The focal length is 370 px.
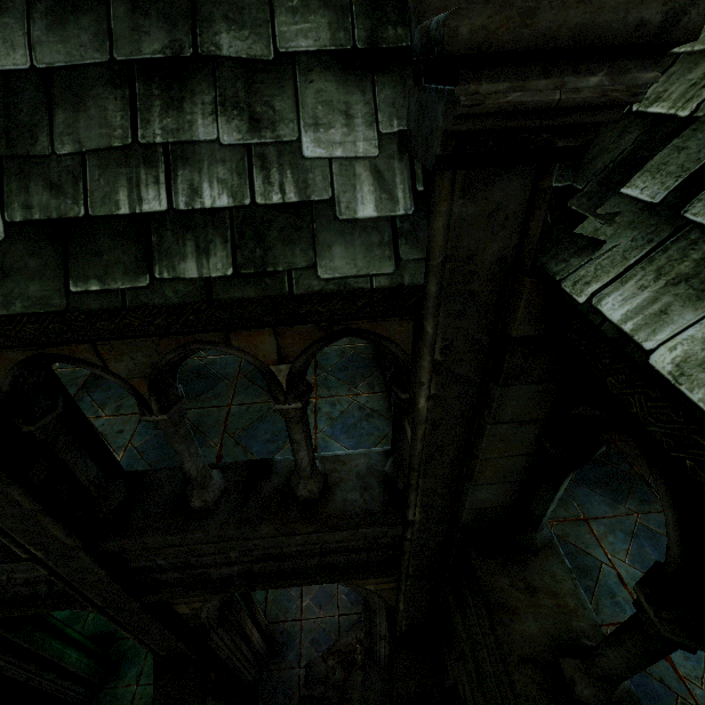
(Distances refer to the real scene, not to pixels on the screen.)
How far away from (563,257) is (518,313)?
12.2 inches

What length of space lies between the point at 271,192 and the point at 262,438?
409 centimetres

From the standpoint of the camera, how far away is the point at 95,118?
1.81m

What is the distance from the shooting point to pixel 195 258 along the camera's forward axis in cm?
180

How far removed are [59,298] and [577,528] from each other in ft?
16.3

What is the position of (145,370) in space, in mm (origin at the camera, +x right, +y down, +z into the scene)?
(-1379, 126, 2419)

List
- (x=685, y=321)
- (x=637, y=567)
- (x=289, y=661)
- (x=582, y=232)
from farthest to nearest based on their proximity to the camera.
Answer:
1. (x=289, y=661)
2. (x=637, y=567)
3. (x=582, y=232)
4. (x=685, y=321)

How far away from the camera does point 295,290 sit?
71.3 inches

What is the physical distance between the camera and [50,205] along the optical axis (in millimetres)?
1782

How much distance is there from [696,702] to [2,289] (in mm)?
5480

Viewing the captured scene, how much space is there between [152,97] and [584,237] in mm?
2178

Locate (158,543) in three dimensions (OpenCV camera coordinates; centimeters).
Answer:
(-174, 171, 323)

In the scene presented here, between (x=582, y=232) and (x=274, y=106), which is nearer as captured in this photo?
(x=582, y=232)

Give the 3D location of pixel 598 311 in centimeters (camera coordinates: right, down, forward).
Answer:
(95, -16, 143)

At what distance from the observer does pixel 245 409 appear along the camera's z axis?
5.73m

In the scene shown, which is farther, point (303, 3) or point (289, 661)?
point (289, 661)

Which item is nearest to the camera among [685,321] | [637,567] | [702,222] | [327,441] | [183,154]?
[685,321]

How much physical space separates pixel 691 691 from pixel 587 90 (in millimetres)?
4432

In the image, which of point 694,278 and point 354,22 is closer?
point 694,278

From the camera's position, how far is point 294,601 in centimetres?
812

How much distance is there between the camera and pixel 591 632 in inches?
101

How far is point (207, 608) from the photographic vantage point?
186 inches

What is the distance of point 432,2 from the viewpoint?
4.06 feet
